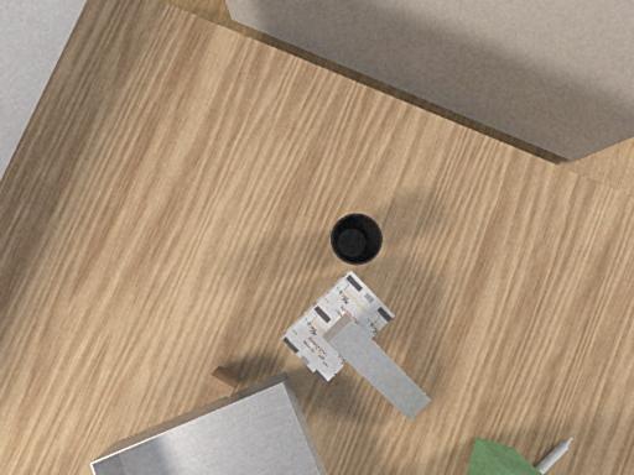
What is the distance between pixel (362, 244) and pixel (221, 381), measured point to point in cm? Around 27 centimetres.
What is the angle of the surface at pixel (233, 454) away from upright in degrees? Around 90 degrees.
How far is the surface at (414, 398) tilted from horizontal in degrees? Around 31 degrees.
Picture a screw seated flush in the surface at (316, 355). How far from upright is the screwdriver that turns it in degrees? Around 0 degrees.
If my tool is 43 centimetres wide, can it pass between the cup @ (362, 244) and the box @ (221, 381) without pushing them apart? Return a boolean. False
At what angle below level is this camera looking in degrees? Around 86 degrees.
